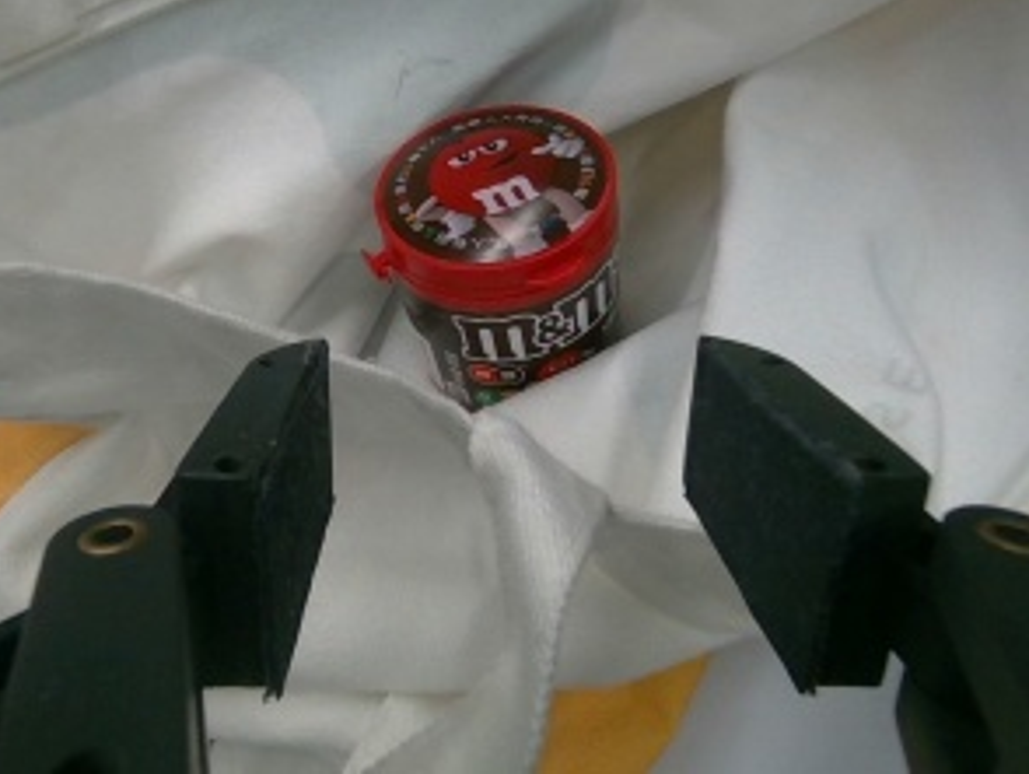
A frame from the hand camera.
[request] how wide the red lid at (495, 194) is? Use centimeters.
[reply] 6.1 cm or so.
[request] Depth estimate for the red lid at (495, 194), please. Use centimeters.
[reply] 19.2 cm from the camera.
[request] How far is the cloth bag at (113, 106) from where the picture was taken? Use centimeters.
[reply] The depth is 21.6 cm.
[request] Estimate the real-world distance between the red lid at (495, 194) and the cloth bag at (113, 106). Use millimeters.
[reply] The distance is about 114 mm.
